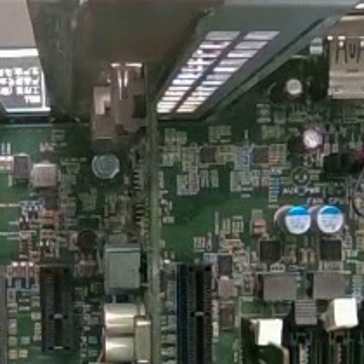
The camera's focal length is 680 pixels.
In this image, the depth of pixel (97,257) is roughly 204 mm.
Along the camera's viewing axis, the green motherboard seen at (0,182) is 201 mm out.
The camera is separated from pixel (132,109) by 175 mm.
In camera coordinates, pixel (175,236) has a depth of 208 mm.
